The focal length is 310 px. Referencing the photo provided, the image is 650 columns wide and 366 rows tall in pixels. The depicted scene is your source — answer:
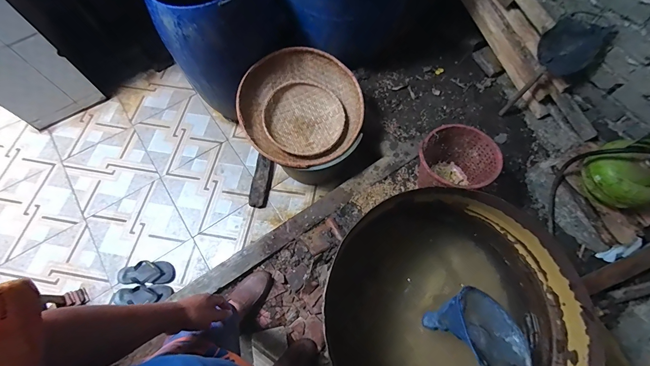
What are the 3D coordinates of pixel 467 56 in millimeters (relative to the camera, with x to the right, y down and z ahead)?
(759, -674, 1645)

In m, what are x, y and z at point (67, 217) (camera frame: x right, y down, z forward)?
(-1.300, 0.172, 1.558)

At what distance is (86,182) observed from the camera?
1622mm

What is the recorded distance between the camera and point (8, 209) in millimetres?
1549

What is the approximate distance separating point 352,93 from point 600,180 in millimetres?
1043

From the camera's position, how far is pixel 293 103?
1.439 m

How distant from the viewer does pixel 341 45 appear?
58.48 inches

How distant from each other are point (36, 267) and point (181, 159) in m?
0.803

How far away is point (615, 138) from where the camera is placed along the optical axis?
130.6cm

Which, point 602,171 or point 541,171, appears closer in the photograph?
point 602,171

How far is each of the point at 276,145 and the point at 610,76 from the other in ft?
4.562

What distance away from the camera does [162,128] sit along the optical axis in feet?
5.864

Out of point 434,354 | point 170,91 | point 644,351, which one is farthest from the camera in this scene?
point 170,91

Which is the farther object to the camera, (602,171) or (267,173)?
(267,173)

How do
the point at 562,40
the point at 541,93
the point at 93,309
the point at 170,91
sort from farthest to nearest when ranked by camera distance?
1. the point at 170,91
2. the point at 541,93
3. the point at 562,40
4. the point at 93,309

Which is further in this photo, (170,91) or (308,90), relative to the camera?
(170,91)

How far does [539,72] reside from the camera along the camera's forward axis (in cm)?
141.9

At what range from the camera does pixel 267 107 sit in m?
1.401

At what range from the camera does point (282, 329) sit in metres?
1.238

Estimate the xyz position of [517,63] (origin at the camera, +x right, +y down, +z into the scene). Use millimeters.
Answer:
(934, -581, 1498)

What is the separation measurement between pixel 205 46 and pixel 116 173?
2.977 feet

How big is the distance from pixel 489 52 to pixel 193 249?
1796 millimetres

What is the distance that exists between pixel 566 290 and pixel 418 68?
1288mm
